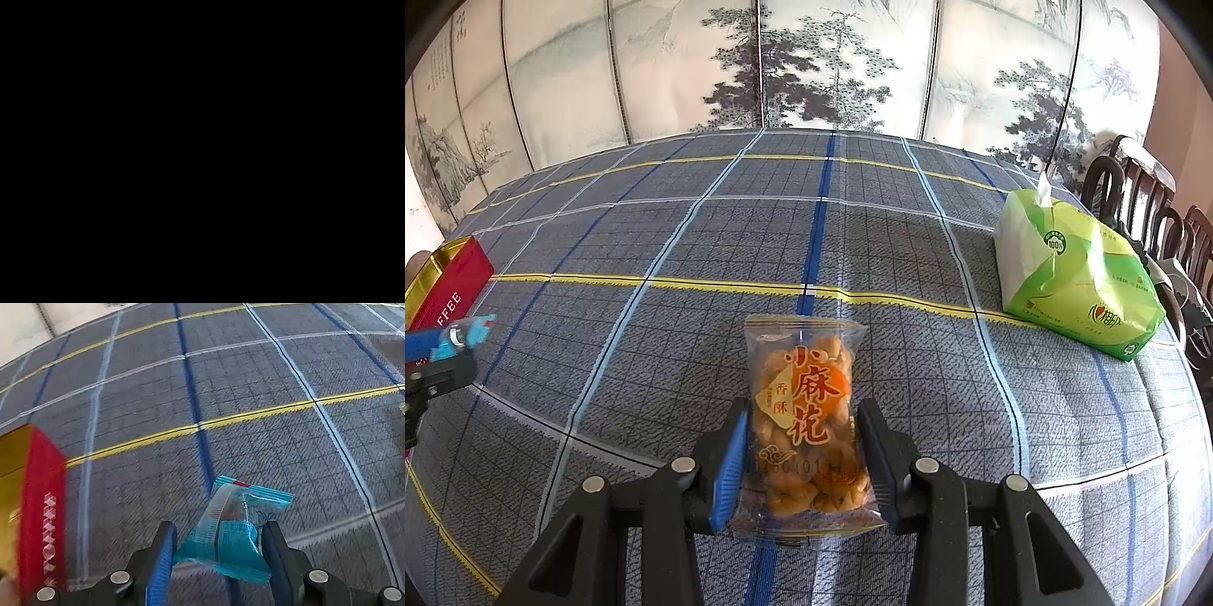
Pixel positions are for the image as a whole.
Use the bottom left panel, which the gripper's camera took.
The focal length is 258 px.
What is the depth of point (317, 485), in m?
0.166
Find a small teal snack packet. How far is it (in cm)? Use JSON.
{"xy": [233, 530], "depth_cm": 10.0}
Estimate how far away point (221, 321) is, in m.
0.302
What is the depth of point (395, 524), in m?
0.142
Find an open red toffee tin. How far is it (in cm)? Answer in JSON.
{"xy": [43, 496], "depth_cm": 15.3}
